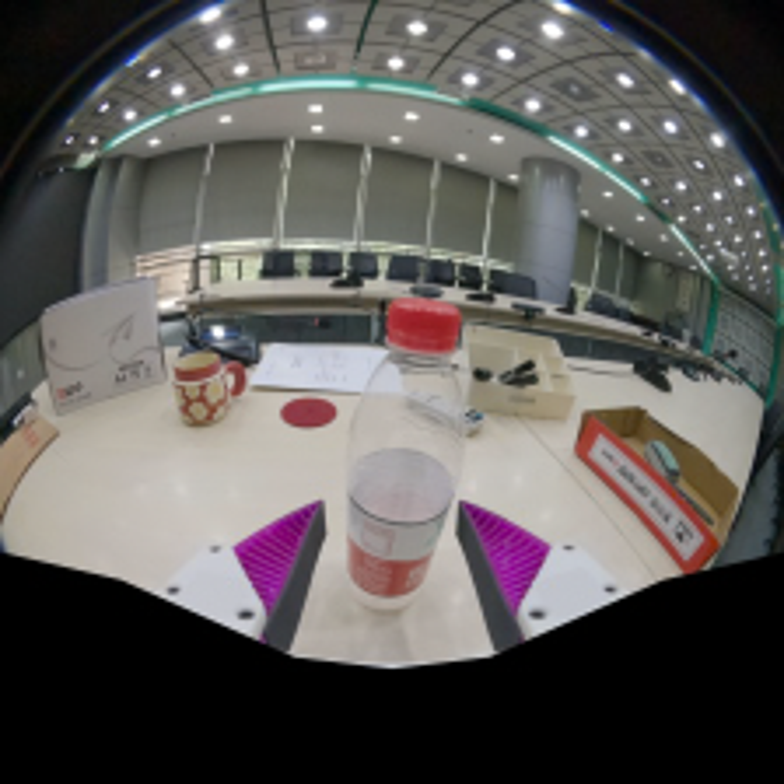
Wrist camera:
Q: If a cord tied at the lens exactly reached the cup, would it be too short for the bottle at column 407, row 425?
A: No
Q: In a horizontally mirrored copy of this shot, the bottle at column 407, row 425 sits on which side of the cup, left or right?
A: Left
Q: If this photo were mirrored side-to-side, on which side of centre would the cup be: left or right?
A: Right
